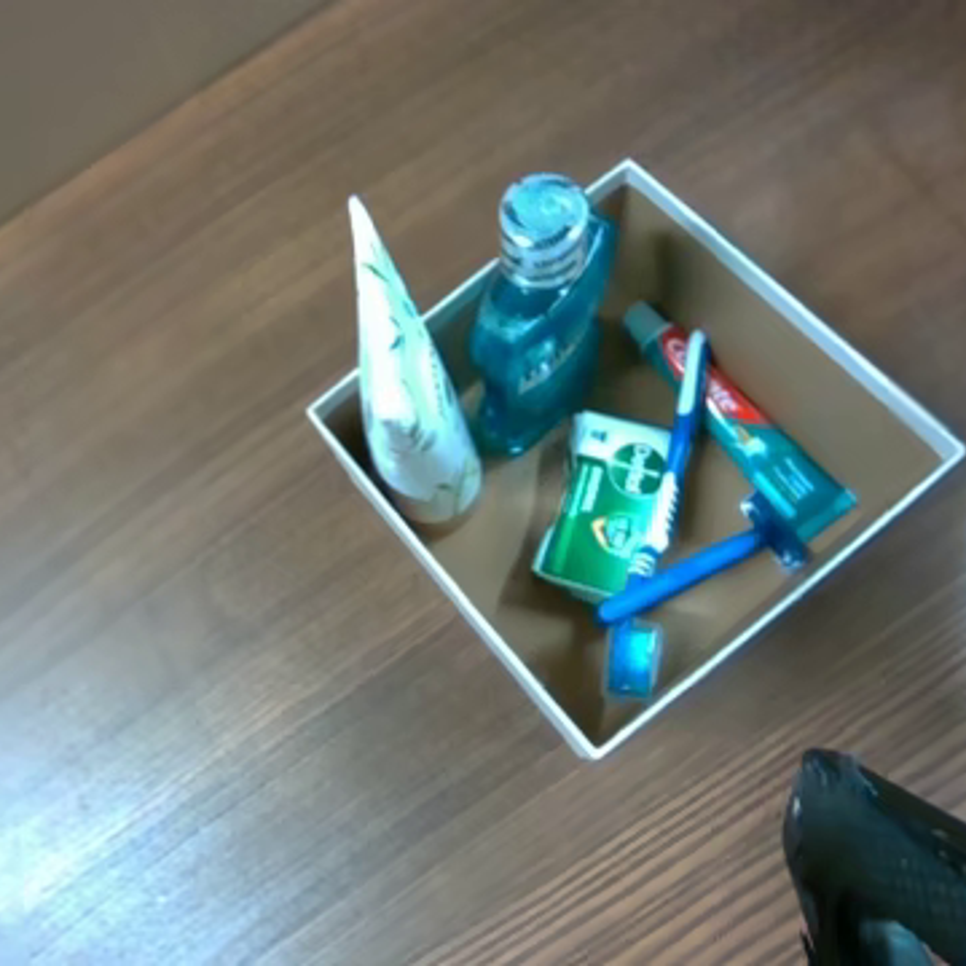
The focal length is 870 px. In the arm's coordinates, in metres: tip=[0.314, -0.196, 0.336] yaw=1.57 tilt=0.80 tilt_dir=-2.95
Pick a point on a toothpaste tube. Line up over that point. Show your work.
Toothpaste tube: at (768, 449)
Spot straight below the gripper: (510, 780)
Error right in the picture: about 0.133 m
Error up in the picture: about 0.155 m
Picture right, in the arm's axes = (cos(yaw), sin(yaw)) = (cos(1.57), sin(1.57)) = (0.001, 1.000)
Picture up, in the arm's axes = (-sin(yaw), cos(yaw)) = (-1.000, 0.001)
Move = error right * picture right + error up * picture up = 0.133 * (0.001, 1.000) + 0.155 * (-1.000, 0.001) = (-0.155, 0.133) m
New position = tip + move = (0.314, -0.196) + (-0.155, 0.133) = (0.159, -0.063) m
Distance to move = sqrt((-0.155)^2 + 0.133^2) = 0.204 m
Lined up already (within 0.02 m)? 0.204 >= 0.02, so no
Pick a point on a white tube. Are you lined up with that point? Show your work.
White tube: at (401, 377)
Spot straight below the gripper: (510, 780)
Error right in the picture: about -0.022 m
Error up in the picture: about 0.126 m
Picture right, in the arm's axes = (cos(yaw), sin(yaw)) = (cos(1.57), sin(1.57)) = (0.001, 1.000)
Picture up, in the arm's axes = (-sin(yaw), cos(yaw)) = (-1.000, 0.001)
Move = error right * picture right + error up * picture up = -0.022 * (0.001, 1.000) + 0.126 * (-1.000, 0.001) = (-0.126, -0.022) m
New position = tip + move = (0.314, -0.196) + (-0.126, -0.022) = (0.188, -0.218) m
Distance to move = sqrt((-0.126)^2 + (-0.022)^2) = 0.128 m
Lined up (within 0.02 m)? 0.128 >= 0.02, so no
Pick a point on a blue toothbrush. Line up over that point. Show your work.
Blue toothbrush: at (685, 419)
Spot straight below the gripper: (510, 780)
Error right in the picture: about 0.093 m
Error up in the picture: about 0.167 m
Picture right, in the arm's axes = (cos(yaw), sin(yaw)) = (cos(1.57), sin(1.57)) = (0.001, 1.000)
Picture up, in the arm's axes = (-sin(yaw), cos(yaw)) = (-1.000, 0.001)
Move = error right * picture right + error up * picture up = 0.093 * (0.001, 1.000) + 0.167 * (-1.000, 0.001) = (-0.167, 0.093) m
New position = tip + move = (0.314, -0.196) + (-0.167, 0.093) = (0.147, -0.103) m
Distance to move = sqrt((-0.167)^2 + 0.093^2) = 0.191 m
Lined up already (within 0.02 m)? 0.191 >= 0.02, so no
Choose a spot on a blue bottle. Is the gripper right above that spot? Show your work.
Blue bottle: at (529, 320)
Spot straight below the gripper: (510, 780)
Error right in the picture: about 0.021 m
Error up in the picture: about 0.170 m
Picture right, in the arm's axes = (cos(yaw), sin(yaw)) = (cos(1.57), sin(1.57)) = (0.001, 1.000)
Picture up, in the arm's axes = (-sin(yaw), cos(yaw)) = (-1.000, 0.001)
Move = error right * picture right + error up * picture up = 0.021 * (0.001, 1.000) + 0.170 * (-1.000, 0.001) = (-0.170, 0.021) m
New position = tip + move = (0.314, -0.196) + (-0.170, 0.021) = (0.144, -0.175) m
Distance to move = sqrt((-0.170)^2 + 0.021^2) = 0.171 m
Lined up (within 0.02 m)? 0.171 >= 0.02, so no
